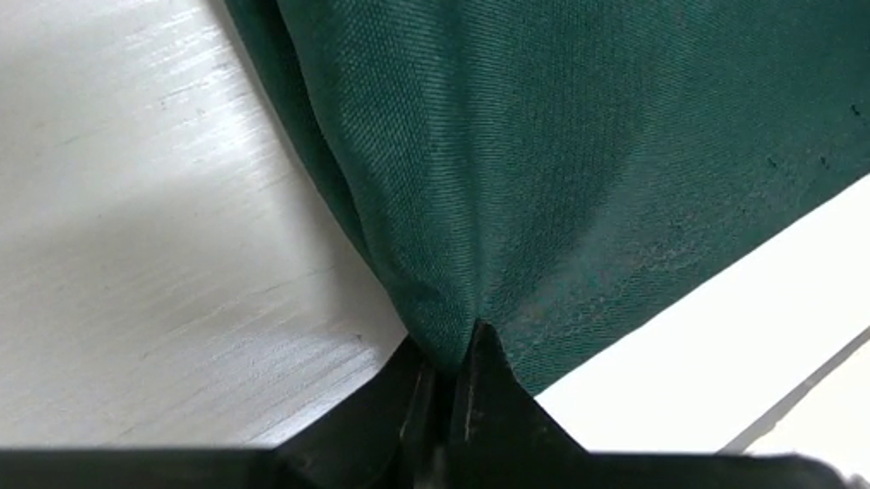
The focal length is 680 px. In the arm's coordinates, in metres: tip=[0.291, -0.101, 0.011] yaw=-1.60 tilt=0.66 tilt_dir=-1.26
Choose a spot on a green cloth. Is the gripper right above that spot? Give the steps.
Green cloth: pixel (563, 71)
Where the gripper would land: (444, 327)
Gap right in the picture ≈ 0.027 m
Gap up in the picture ≈ 0.054 m
Picture right, in the arm's axes = (cos(yaw), sin(yaw)) = (cos(-1.60), sin(-1.60)) = (-0.029, -1.000)
Picture up, in the arm's axes = (-sin(yaw), cos(yaw)) = (1.000, -0.029)
Move = gap right * picture right + gap up * picture up = 0.027 * (-0.029, -1.000) + 0.054 * (1.000, -0.029) = (0.053, -0.029) m
Target = tip + move = (0.291, -0.101) + (0.053, -0.029) = (0.344, -0.130) m
Length of the move = sqrt(0.053^2 + (-0.029)^2) = 0.060 m
Lined up (within 0.02 m)? 0.060 >= 0.02, so no
